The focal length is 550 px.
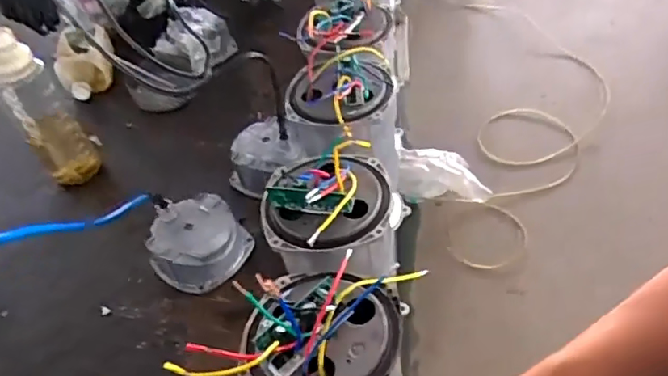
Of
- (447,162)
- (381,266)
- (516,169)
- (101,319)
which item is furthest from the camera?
(516,169)

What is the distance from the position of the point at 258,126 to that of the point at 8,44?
0.375 meters

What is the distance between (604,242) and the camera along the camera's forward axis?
2090 mm

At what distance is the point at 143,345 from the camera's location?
0.762 m

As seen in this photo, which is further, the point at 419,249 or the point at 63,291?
the point at 419,249

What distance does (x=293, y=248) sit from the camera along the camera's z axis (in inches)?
21.32

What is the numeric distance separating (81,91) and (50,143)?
0.731 feet

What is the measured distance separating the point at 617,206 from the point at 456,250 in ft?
2.368

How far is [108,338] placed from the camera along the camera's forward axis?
783mm

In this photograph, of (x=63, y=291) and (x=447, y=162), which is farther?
(x=447, y=162)

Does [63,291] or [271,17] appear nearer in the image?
[63,291]

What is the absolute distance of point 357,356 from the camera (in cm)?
44.1

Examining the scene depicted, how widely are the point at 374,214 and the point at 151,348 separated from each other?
40.1 centimetres

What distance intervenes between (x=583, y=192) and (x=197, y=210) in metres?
1.671

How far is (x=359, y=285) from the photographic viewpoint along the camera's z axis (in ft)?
1.600

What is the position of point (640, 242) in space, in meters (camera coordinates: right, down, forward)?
(1.241, 0.219, 2.107)

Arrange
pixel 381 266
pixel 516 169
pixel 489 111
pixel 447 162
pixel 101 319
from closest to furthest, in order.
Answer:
pixel 381 266 < pixel 101 319 < pixel 447 162 < pixel 516 169 < pixel 489 111

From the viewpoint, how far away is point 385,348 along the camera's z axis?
0.443 m

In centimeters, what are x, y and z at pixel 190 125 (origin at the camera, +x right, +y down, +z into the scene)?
(-27.6, -11.7, 114.0)

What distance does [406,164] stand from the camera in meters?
1.801

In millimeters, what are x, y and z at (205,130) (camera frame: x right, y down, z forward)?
(-247, -108, 1139)

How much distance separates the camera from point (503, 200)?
1.948 meters

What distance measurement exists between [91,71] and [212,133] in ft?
0.977
